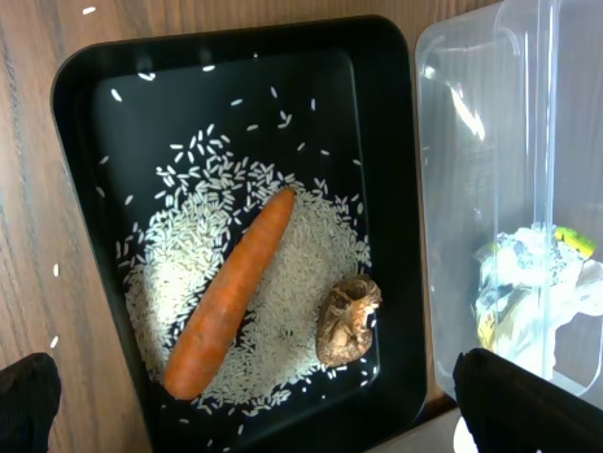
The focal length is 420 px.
Ignore everything else; how wide is the carrot? Report lengths in m.
Answer:
Around 0.023 meters.
Tell me how long the carrot is, end to end. Report lengths in m.
Answer:
Around 0.132 meters.
